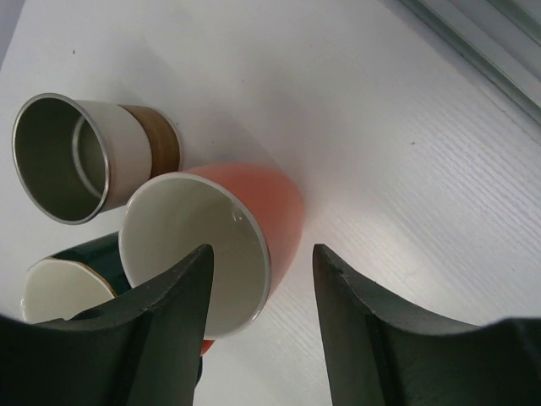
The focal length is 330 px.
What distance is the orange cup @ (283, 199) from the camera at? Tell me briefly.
Along the camera's viewing axis, the orange cup @ (283, 199) is 18.2 cm out.

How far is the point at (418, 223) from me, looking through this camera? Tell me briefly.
The distance from the camera to the point at (418, 223) is 21.3 cm.

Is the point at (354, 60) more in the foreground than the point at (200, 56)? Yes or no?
Yes

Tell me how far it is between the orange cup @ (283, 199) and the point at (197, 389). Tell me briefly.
As the crow flies, the orange cup @ (283, 199) to the point at (197, 389) is 23.5 cm.

